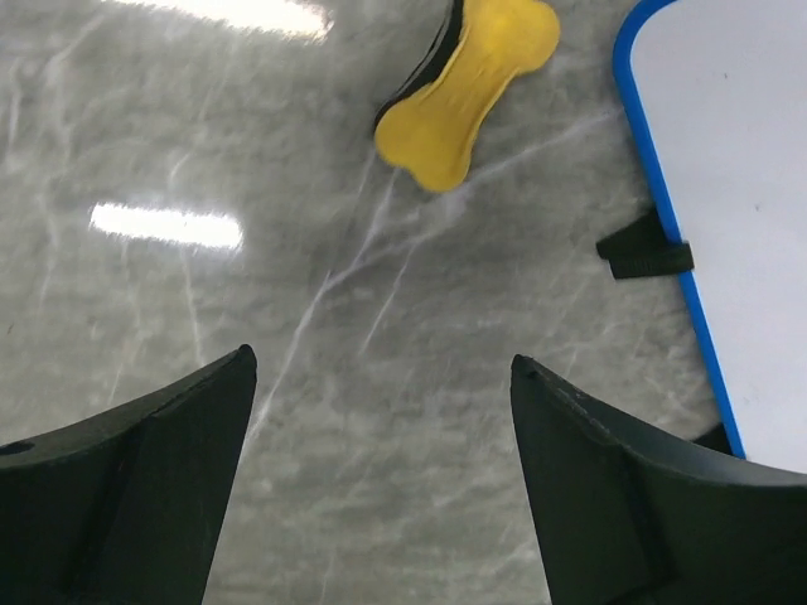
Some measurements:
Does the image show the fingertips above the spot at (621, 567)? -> yes
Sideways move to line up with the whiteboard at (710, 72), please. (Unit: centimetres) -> right: 10.8
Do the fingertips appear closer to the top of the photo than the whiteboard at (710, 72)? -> no
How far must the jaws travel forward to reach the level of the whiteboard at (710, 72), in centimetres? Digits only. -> 8.4
